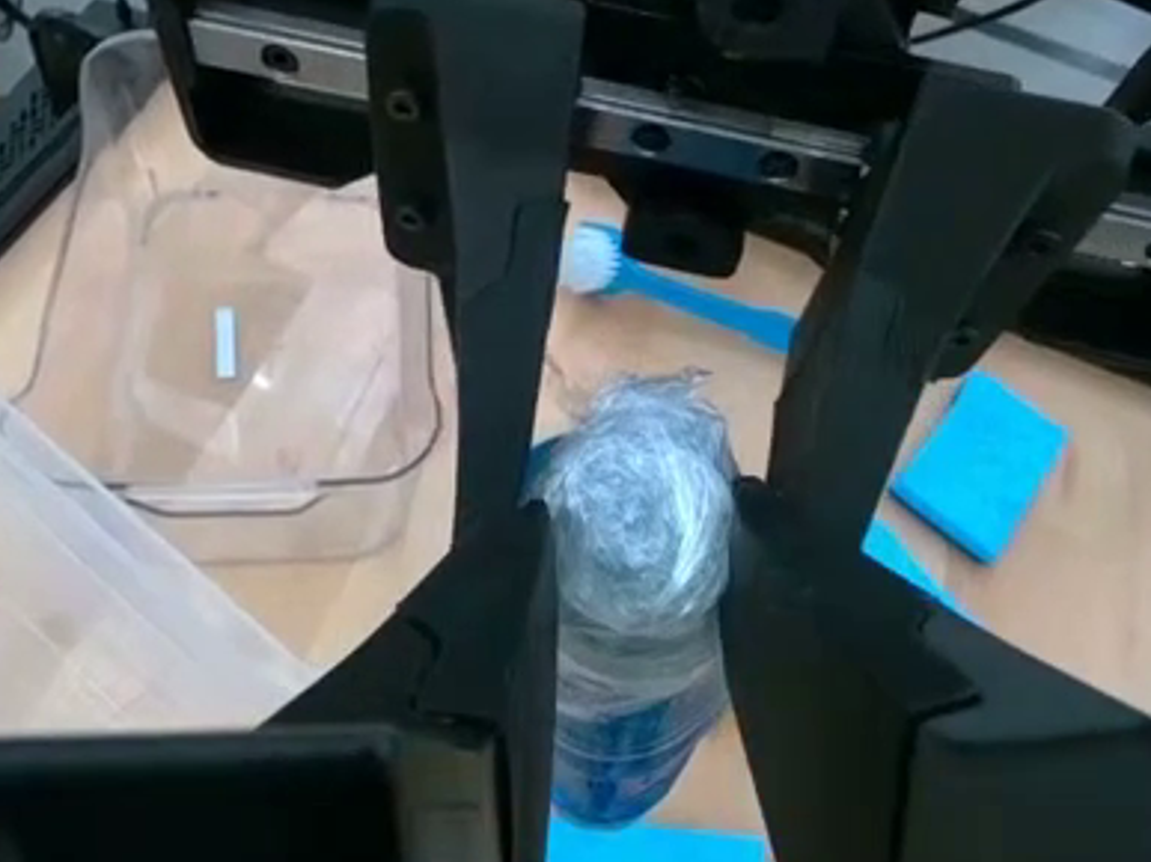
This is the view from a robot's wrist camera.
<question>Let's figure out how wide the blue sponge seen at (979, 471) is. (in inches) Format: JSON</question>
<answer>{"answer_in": 2.4}</answer>
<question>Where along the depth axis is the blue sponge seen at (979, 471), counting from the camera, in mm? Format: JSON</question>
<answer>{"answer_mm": 525}</answer>
